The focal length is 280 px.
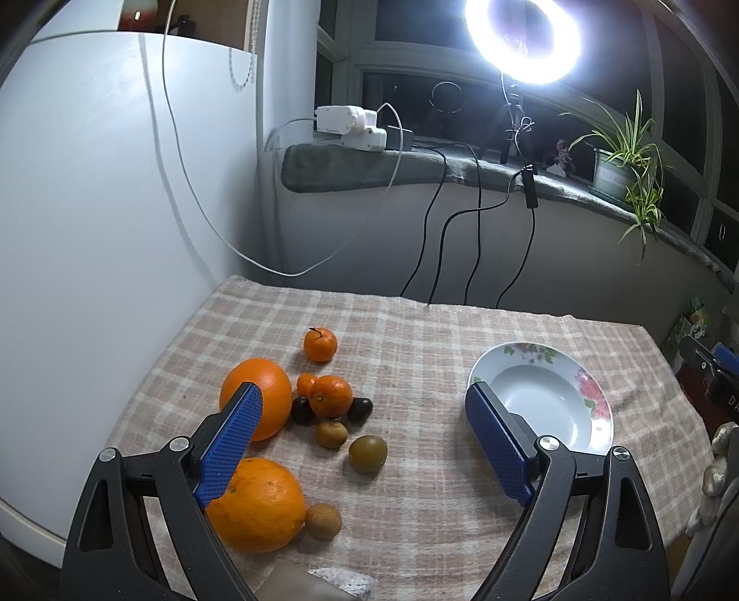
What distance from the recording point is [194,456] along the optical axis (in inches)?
2.45

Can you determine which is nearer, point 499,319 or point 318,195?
point 499,319

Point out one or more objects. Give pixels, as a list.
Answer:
- white wall panel (93, 230)
- ring light (522, 36)

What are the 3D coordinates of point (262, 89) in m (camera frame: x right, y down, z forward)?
(-0.183, -0.388, 0.376)

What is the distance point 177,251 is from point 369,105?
107.3 centimetres

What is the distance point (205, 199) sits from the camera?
34.0cm

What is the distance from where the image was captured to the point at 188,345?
30.4 centimetres

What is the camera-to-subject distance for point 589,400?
0.229m

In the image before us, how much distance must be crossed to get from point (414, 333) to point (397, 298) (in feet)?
0.248

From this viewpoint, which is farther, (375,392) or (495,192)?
(495,192)

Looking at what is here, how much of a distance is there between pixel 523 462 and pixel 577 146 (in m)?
1.347

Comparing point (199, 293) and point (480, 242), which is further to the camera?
point (480, 242)

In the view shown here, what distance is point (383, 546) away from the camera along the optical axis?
0.151m

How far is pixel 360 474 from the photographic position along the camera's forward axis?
20.3 centimetres

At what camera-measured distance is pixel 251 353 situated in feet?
1.005

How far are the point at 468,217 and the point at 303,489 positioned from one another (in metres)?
0.466

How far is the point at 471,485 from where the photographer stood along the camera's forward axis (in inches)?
7.53

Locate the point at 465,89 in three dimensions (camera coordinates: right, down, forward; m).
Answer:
(0.421, -0.900, 0.873)
